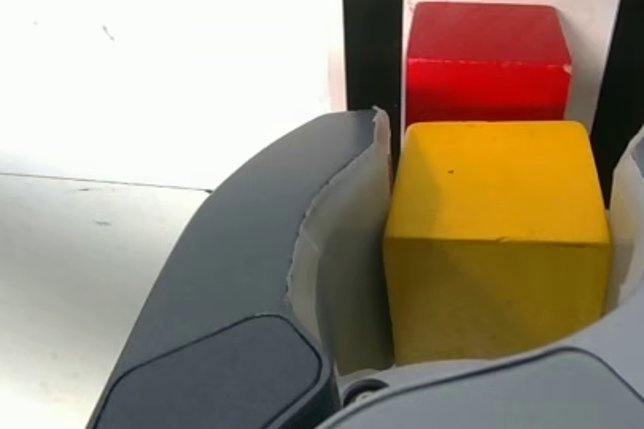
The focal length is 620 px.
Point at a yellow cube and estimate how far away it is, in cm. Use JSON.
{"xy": [495, 235], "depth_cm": 10.9}
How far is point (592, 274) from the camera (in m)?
0.110
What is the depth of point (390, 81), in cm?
19.7
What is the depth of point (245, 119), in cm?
21.1
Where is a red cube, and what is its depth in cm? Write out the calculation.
Pixel: (484, 61)
Opposite edges: (407, 64), (570, 64)
Size in pixels = 570 - 407 = 163 px
Actual size ≈ 3.9 cm
Depth = focal length × actual size / size in pixels = 620 × 3.9 / 163 = 14.8 cm
